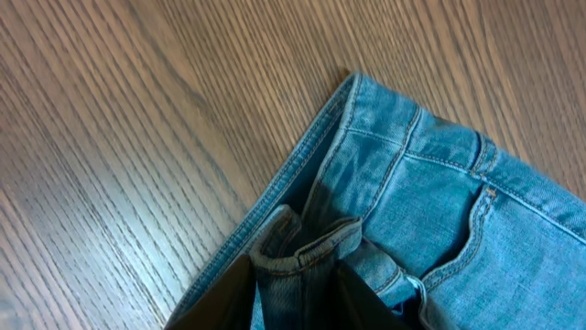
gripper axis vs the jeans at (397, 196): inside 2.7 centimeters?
no
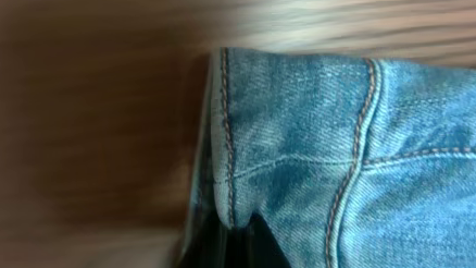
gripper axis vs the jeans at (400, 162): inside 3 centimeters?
no
